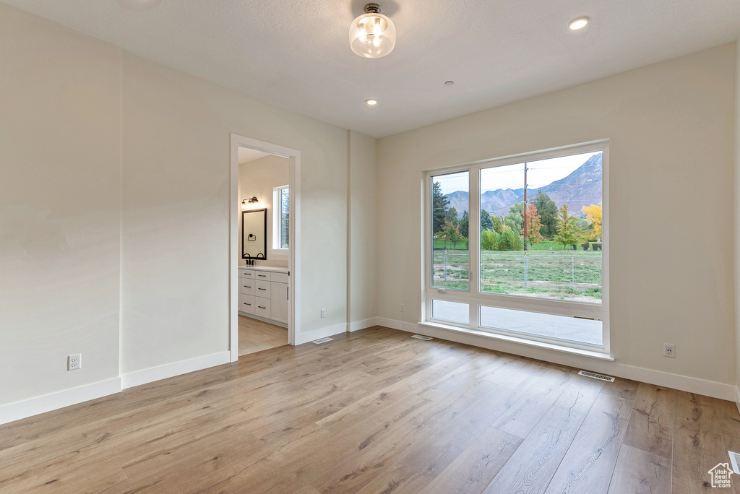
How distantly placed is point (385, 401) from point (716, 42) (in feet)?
12.5

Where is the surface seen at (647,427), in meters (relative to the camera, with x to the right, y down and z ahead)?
(1.85, 1.21, 2.31)

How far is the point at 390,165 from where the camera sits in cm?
516

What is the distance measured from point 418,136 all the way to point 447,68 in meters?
1.69

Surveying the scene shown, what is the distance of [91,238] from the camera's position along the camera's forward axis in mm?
2711

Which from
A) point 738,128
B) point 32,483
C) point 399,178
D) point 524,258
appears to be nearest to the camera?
point 32,483

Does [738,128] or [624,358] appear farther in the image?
[624,358]

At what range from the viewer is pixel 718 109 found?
277cm

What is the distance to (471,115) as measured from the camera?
14.0ft

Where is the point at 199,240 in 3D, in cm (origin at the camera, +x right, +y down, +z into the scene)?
(-166, -7, 337)

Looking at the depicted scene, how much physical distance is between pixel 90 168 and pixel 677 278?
16.0ft

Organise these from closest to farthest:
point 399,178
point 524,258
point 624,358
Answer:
point 624,358
point 524,258
point 399,178

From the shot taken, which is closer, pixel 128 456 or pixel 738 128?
pixel 128 456

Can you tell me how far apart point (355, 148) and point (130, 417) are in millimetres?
3947

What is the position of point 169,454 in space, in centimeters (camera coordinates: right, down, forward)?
(-116, 120, 201)

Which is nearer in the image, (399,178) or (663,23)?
(663,23)

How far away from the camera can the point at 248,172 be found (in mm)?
6770

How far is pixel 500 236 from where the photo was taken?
4141 mm

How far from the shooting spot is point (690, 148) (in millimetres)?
2891

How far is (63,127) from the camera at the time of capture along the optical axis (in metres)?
2.60

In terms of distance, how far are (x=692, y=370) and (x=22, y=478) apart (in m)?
4.59

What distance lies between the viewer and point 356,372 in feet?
10.9

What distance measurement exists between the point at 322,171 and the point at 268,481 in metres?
3.56
